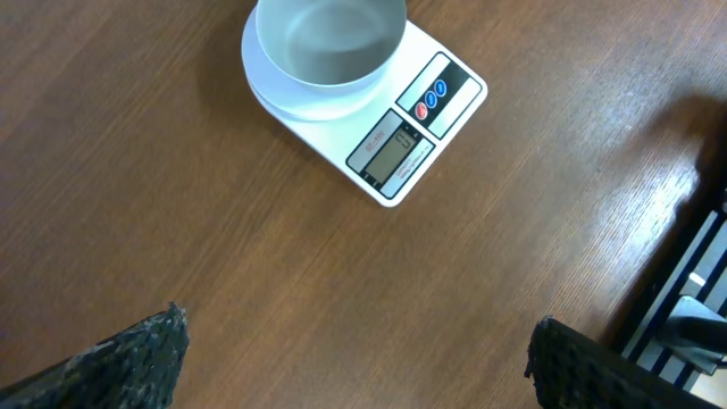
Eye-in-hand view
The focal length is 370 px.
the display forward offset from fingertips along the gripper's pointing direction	0.260 m
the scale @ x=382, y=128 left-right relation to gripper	Right
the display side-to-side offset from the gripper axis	0.034 m right
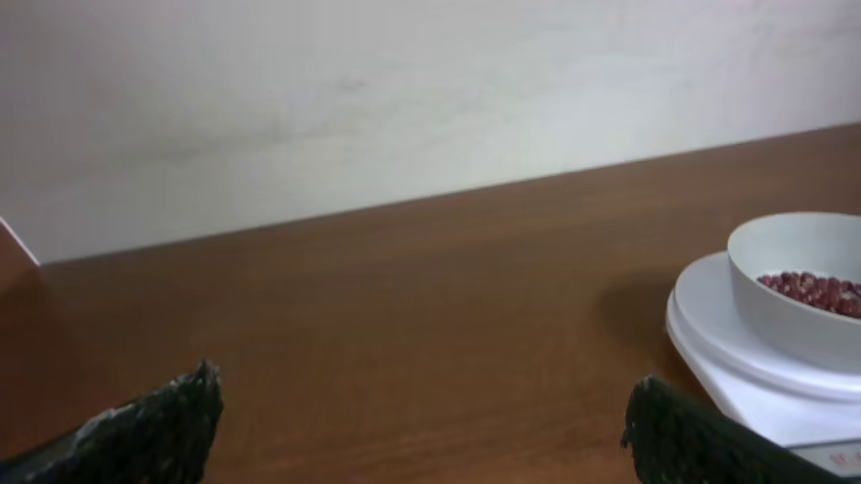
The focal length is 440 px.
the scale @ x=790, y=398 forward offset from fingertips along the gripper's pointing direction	0.117 m
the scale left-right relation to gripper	Right
